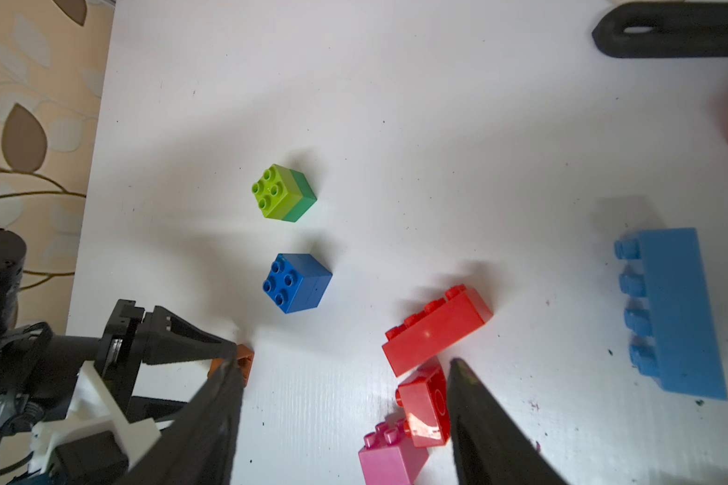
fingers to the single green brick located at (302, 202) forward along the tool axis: 18.1 cm
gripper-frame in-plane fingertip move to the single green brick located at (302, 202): left by 3.8 cm, down by 3.3 cm
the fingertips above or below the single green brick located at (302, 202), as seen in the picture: below
